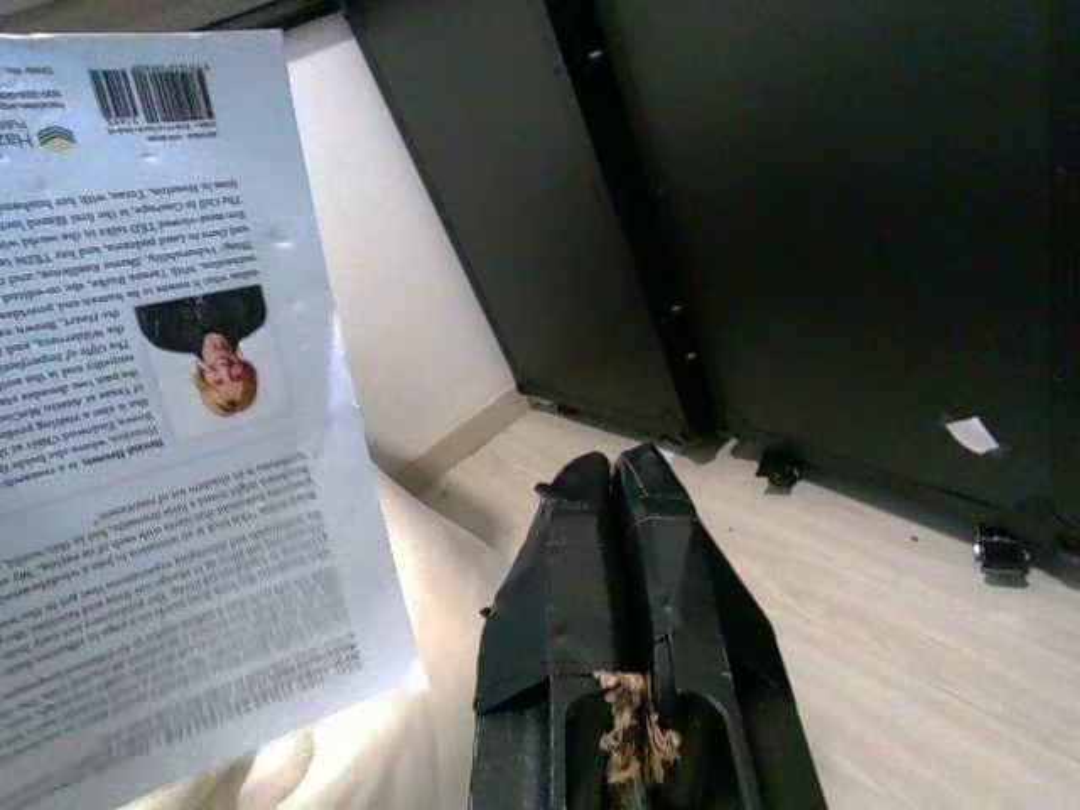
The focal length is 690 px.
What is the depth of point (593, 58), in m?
0.79
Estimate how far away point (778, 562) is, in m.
0.86
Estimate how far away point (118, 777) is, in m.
0.16
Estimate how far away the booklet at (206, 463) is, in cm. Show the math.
Real size ~ 17.8 cm
Opposite edges: (206, 34), (206, 766)
Size in the image = 766 - 34 = 732 px
Depth = focal length * real size / size in the image = 690 * 17.8 / 732 = 16.8 cm
